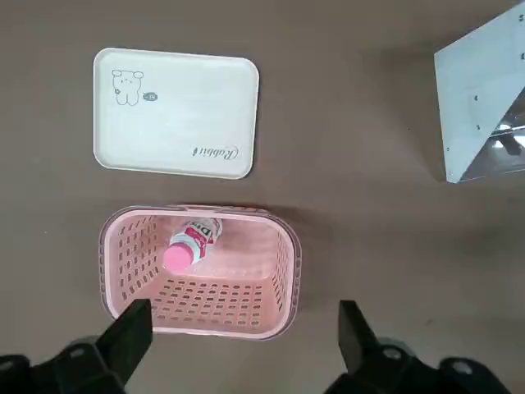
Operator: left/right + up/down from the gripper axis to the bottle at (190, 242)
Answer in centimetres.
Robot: The gripper should go 10.2 cm left and 4.7 cm down.
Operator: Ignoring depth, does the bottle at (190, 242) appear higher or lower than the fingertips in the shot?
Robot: The bottle at (190, 242) is higher in the shot.
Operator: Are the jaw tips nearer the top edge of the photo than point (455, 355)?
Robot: Yes.
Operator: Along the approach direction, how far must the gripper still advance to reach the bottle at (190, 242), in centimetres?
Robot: About 29.7 cm.
